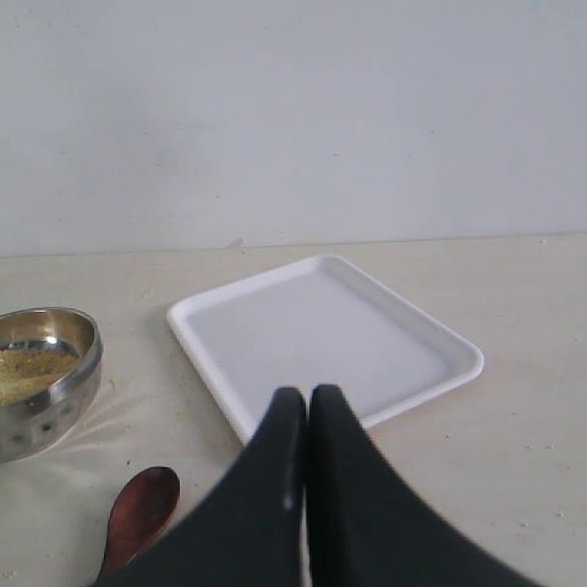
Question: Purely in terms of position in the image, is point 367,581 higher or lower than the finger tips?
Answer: In the image, point 367,581 appears lower than the finger tips.

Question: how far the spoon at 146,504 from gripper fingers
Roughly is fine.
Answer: Estimated at 30 centimetres.

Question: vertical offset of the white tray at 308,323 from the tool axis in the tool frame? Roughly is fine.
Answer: The up/down move of the end effector in its own frame that lines it up with the white tray at 308,323 is 17 centimetres down.

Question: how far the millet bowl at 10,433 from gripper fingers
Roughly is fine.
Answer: Estimated at 35 centimetres.

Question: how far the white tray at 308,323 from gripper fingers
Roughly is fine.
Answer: Estimated at 43 centimetres.

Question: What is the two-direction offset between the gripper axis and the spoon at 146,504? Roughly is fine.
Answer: To center the spoon at 146,504 on the tool axis, the gripper moves 10 centimetres left and 20 centimetres down.

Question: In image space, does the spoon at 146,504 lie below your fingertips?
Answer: Yes.

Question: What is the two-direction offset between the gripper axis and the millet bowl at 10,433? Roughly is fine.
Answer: The gripper should go 19 centimetres left and 17 centimetres down.

